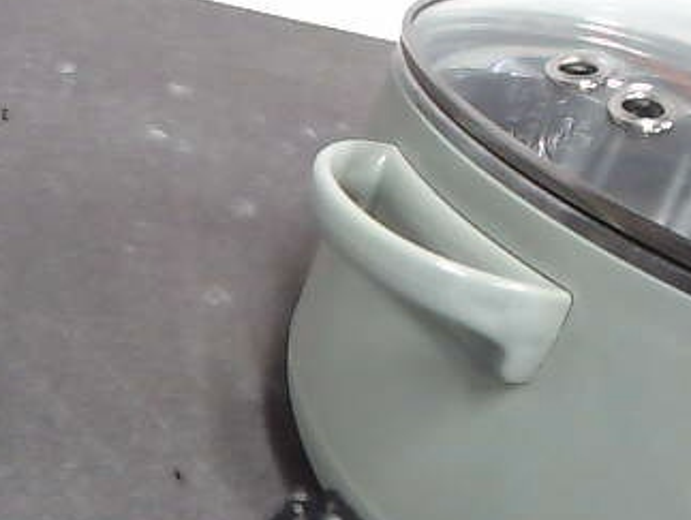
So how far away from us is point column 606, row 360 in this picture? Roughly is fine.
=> 21 centimeters, roughly.
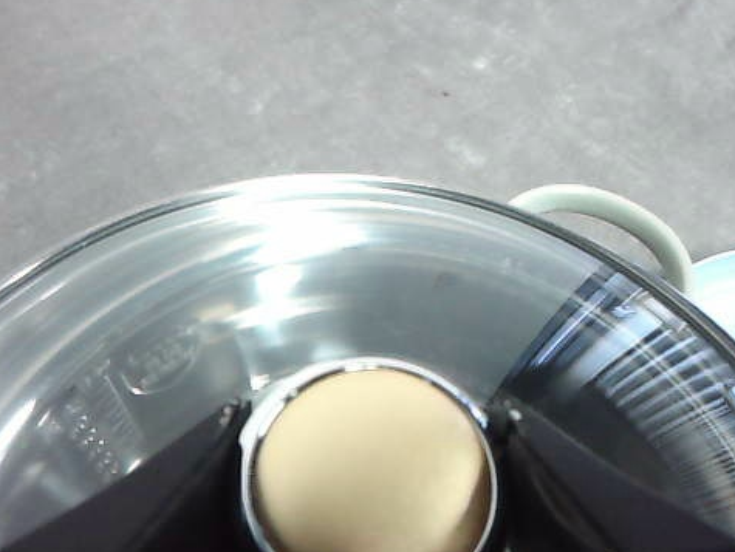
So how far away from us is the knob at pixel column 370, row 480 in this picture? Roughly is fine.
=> 10 centimeters, roughly.
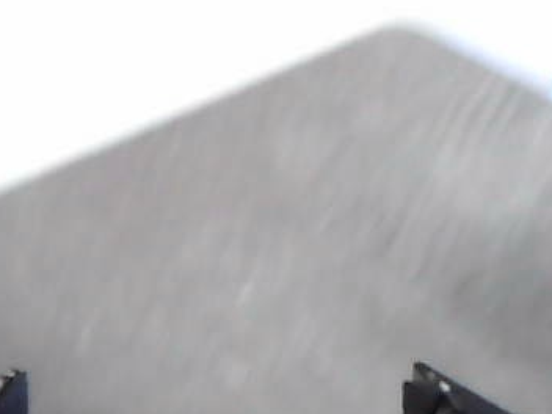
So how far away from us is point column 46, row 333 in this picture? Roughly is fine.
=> 61 centimeters, roughly.
